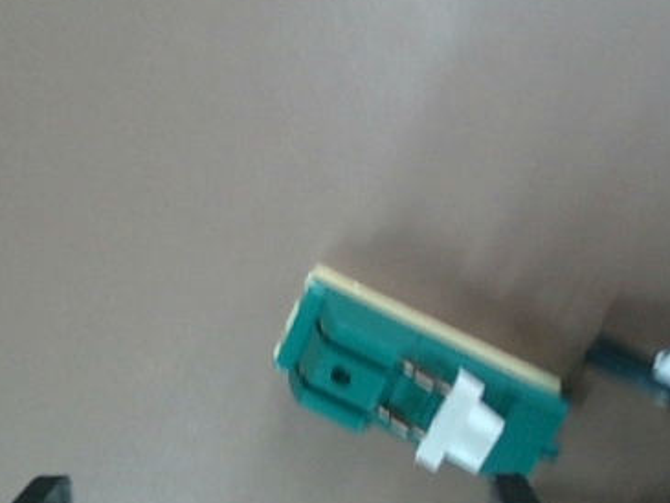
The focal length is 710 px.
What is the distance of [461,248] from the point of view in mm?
303

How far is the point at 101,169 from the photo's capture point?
0.33 metres

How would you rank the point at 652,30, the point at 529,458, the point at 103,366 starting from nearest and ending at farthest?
the point at 652,30 → the point at 529,458 → the point at 103,366

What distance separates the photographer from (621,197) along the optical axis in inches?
11.24

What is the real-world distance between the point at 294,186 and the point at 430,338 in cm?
8.7

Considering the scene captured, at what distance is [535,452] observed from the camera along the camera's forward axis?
292 millimetres

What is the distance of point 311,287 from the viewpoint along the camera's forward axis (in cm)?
29.6

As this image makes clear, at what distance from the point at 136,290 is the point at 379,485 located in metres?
0.15

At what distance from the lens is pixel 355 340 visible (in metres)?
0.28

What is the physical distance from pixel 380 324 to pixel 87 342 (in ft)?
0.51

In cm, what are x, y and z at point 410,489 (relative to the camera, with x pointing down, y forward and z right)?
(11.3, 33.8, 3.6)

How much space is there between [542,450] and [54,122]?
0.26m

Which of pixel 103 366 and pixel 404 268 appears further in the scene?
pixel 103 366

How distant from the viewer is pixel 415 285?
0.31m

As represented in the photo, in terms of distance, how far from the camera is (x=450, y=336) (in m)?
0.30

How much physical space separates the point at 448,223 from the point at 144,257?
142mm

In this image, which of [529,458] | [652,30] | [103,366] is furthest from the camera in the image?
[103,366]

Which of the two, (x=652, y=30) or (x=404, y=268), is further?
(x=404, y=268)

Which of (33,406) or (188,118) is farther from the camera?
(33,406)

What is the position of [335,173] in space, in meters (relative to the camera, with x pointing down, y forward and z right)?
(-0.034, 0.305, 0.000)

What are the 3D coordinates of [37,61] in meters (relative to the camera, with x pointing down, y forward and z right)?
(-0.087, 0.319, -0.135)

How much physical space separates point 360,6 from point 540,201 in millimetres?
108

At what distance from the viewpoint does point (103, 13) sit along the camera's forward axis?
308 mm
